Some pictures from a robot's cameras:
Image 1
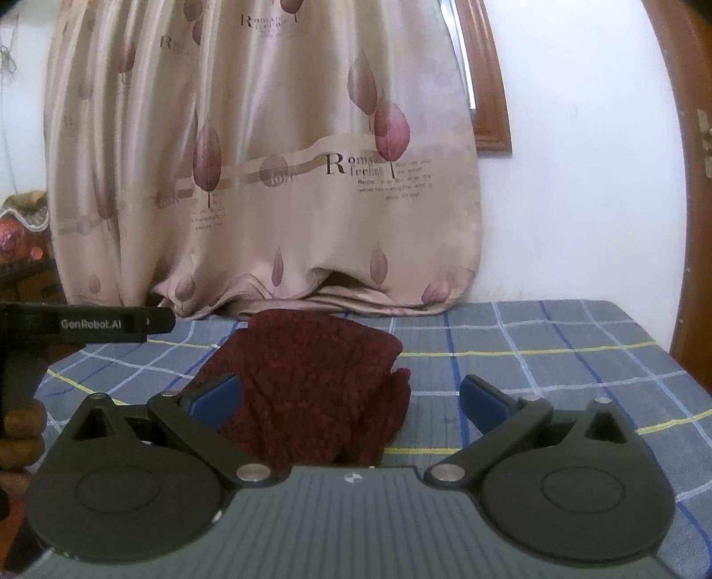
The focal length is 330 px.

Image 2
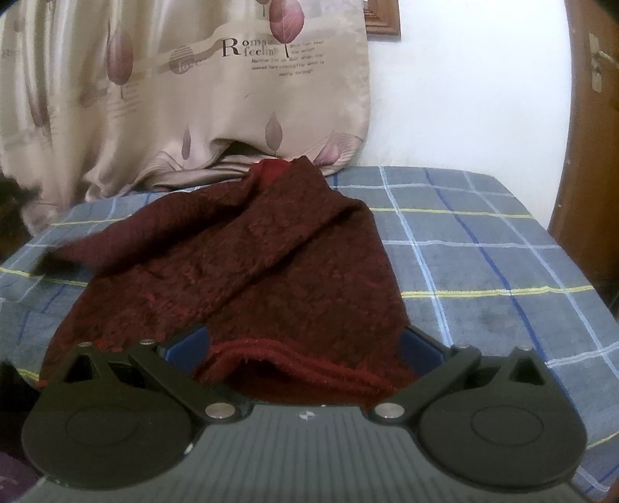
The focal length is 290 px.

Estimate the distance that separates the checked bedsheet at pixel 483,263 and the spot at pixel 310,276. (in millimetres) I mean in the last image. about 237 millimetres
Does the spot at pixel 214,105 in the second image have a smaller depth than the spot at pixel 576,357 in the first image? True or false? false
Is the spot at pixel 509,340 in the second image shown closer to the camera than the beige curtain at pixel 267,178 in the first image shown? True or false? true
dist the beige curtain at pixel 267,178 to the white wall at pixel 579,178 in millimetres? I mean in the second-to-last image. about 680 millimetres
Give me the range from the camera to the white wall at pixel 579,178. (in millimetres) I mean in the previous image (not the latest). about 527 millimetres
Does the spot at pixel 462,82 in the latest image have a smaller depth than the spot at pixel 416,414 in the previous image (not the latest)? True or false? false
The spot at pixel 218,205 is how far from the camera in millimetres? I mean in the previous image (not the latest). about 649 millimetres
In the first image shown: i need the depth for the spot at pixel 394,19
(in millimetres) about 504 millimetres
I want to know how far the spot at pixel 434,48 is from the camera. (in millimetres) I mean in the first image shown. about 519 millimetres
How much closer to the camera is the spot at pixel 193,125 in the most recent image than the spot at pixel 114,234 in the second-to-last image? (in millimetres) 180 millimetres
